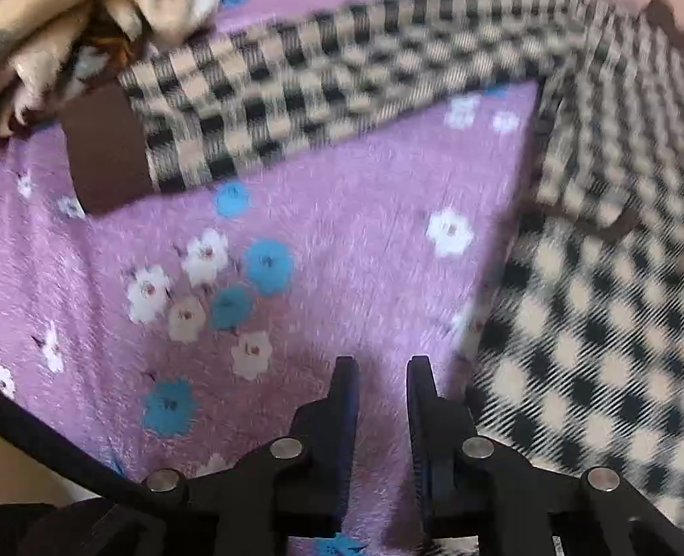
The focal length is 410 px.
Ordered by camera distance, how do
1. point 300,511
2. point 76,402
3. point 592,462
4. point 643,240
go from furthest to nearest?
point 643,240 → point 76,402 → point 592,462 → point 300,511

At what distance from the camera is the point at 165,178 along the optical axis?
182 mm

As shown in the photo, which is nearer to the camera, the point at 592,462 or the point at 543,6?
the point at 592,462

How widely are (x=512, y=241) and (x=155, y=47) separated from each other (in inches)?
11.37

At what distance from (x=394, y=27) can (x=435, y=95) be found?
3.37 inches

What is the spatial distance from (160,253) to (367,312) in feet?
0.34

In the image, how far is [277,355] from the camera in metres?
0.16

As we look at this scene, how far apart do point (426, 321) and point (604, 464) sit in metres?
0.10

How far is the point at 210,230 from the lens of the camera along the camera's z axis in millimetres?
189

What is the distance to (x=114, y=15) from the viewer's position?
0.21 m

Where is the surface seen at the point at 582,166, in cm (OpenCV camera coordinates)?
(14.4, -6.8, 20.9)

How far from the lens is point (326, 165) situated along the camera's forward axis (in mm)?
211

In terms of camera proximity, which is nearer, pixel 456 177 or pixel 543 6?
pixel 456 177

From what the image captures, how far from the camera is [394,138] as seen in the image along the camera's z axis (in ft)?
0.73

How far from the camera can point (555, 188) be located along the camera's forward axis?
0.18 metres

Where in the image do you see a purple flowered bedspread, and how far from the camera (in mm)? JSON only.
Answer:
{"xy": [270, 233], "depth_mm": 190}

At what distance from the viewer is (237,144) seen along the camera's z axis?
0.20 meters

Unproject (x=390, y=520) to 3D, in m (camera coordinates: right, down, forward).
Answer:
(0.016, 0.092, 0.134)
